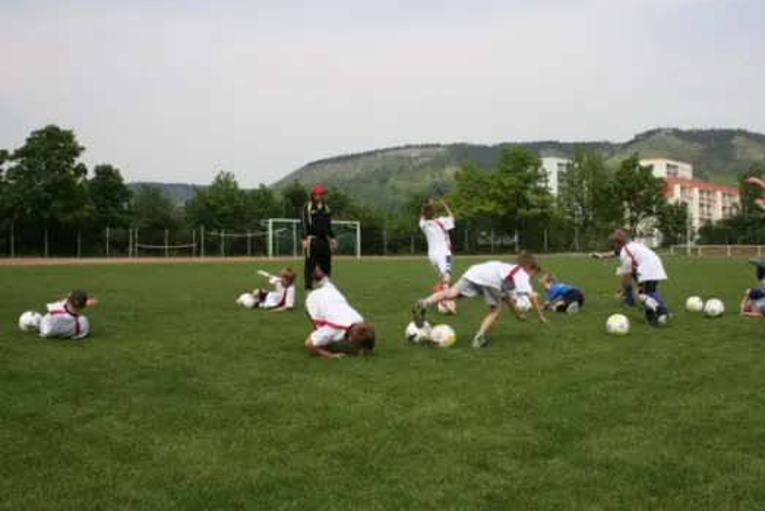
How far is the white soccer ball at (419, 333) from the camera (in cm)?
993.8
